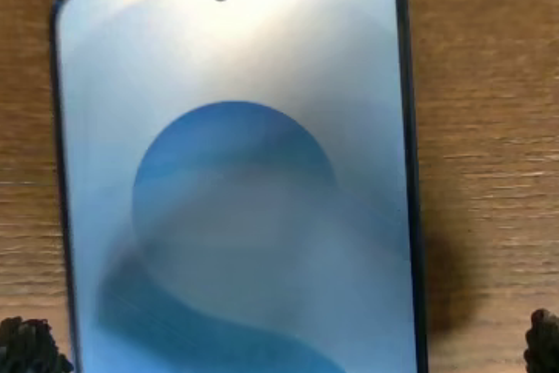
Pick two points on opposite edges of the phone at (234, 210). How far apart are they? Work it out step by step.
Actual size ≈ 7.7 cm
Edges: (63, 220), (415, 200)
Size in pixels = √((415 − 63)² + (220 − 200)²) = 353 px
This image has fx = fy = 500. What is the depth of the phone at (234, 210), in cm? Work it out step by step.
Depth = focal length × actual size ÷ size in pixels = 500 × 7.7 ÷ 353 = 10.9 cm
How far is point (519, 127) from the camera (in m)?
0.11
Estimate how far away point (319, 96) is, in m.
0.10
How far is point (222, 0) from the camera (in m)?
0.11
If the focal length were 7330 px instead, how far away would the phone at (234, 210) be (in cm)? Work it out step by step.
Depth = focal length × actual size ÷ size in pixels = 7330 × 7.7 ÷ 353 = 159.9 cm
